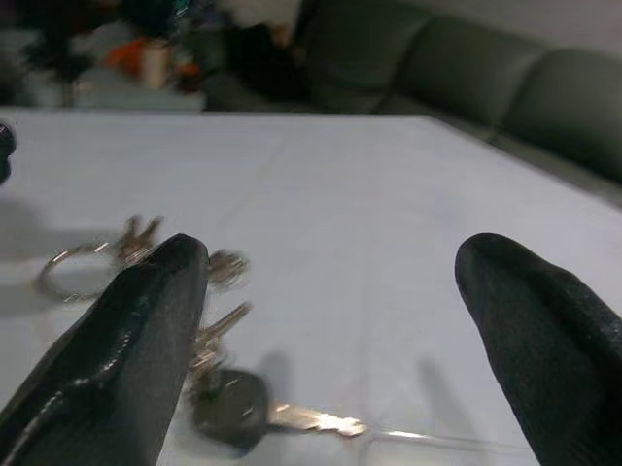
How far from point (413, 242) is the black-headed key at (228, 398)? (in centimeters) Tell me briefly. Straight-line distance, the black-headed key at (228, 398) to point (413, 242): 22.0cm.
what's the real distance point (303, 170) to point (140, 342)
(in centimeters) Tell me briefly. Straight-line distance, point (303, 170) to point (140, 342): 35.0cm.
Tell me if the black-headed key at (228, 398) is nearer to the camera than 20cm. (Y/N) Y
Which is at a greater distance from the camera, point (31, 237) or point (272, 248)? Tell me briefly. Of the two, point (31, 237) and point (272, 248), the farther is point (272, 248).
